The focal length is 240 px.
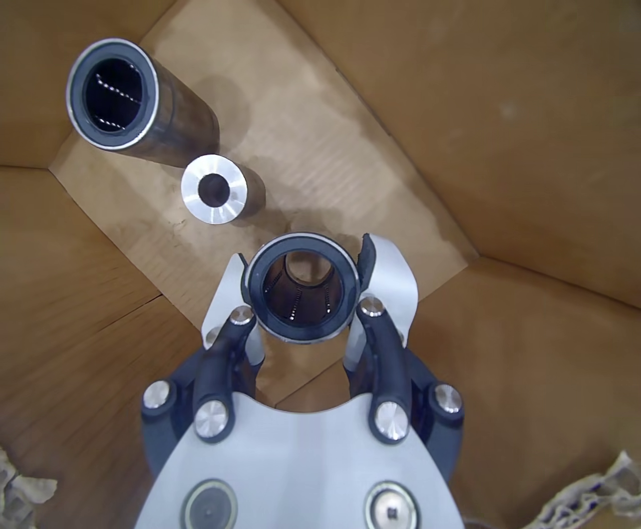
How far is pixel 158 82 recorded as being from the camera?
0.336 feet

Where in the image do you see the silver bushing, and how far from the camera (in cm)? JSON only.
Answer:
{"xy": [214, 189], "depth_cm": 13.6}

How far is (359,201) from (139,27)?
19.6 centimetres

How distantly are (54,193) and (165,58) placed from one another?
0.441 feet

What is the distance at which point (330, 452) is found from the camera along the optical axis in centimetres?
5.2

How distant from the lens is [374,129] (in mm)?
164

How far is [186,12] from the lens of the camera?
0.153 m

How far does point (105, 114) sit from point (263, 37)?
11.3 centimetres

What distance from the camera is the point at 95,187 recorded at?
0.599 ft

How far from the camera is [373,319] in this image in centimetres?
8.1

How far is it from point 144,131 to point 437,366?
0.626 feet

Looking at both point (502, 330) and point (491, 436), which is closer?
point (491, 436)

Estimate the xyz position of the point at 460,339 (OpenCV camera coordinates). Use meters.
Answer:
(0.087, 0.049, 0.132)

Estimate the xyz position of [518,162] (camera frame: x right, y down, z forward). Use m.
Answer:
(0.080, -0.036, 0.086)

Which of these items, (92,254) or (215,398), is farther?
(92,254)

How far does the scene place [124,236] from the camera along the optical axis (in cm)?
19.0

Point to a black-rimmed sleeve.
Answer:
(303,293)

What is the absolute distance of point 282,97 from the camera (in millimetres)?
163

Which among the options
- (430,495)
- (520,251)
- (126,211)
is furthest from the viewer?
(126,211)
